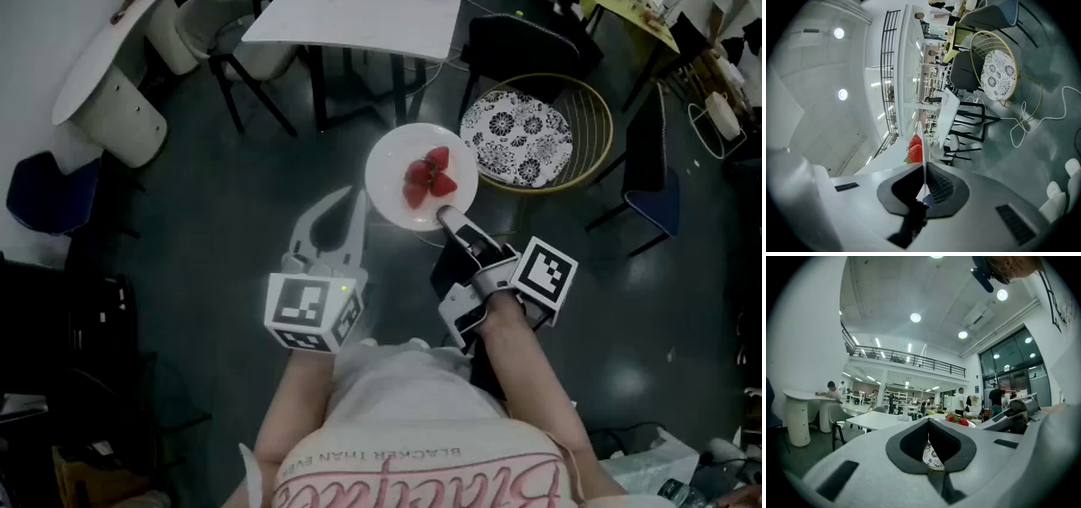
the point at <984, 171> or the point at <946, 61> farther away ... the point at <946, 61>
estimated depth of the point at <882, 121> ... 7.29 metres
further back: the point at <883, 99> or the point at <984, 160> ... the point at <883, 99>
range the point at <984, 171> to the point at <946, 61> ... 2.75 metres
